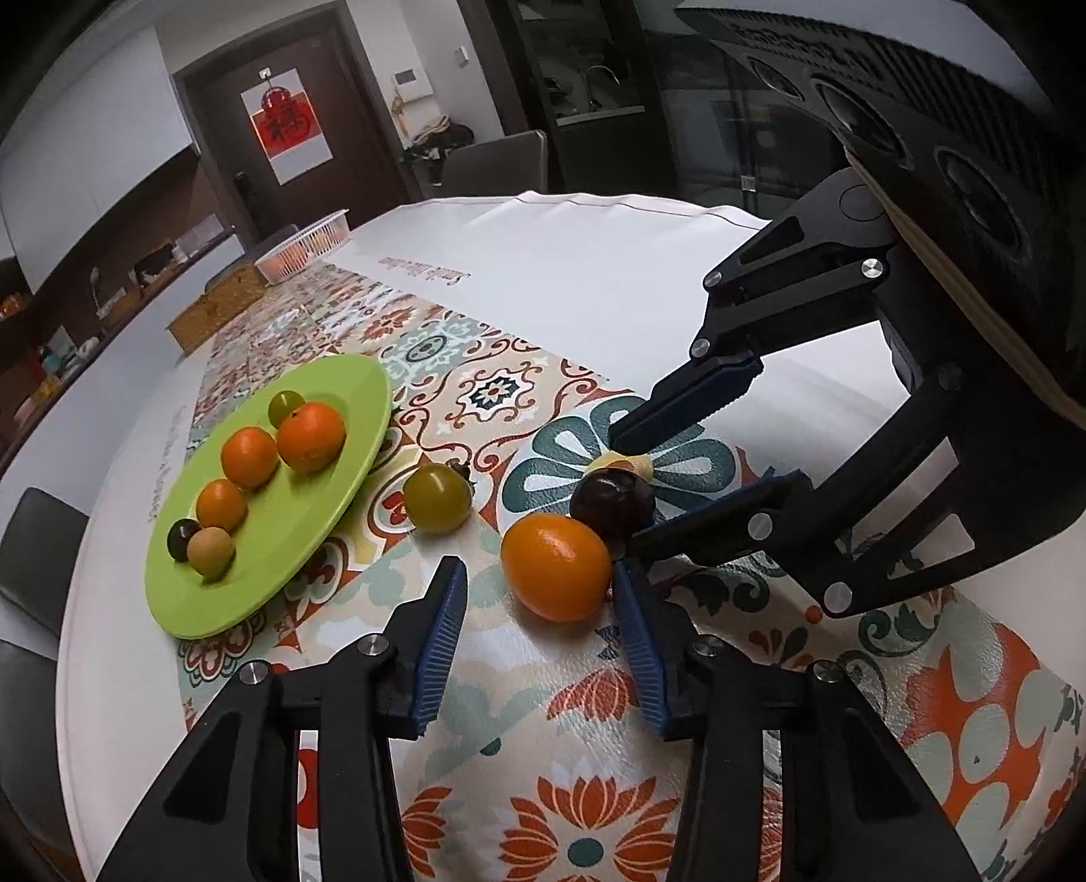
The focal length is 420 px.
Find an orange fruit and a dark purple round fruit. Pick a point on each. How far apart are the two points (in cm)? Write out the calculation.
Orange fruit: at (556, 564), depth ≈ 11.5 cm
Dark purple round fruit: at (612, 501), depth ≈ 12.8 cm
Gap across the image ≈ 2.5 cm
Depth gap = 12.8 − 11.5 = 1.3 cm
Total distance = √(gap across the image² + depth gap²) = √(2.5² + 1.3²) = 2.8 cm
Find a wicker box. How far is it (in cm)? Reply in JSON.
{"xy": [243, 286], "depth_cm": 71.3}
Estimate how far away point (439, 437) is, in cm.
20.8
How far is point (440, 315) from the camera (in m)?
0.315
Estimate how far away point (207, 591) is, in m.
0.163
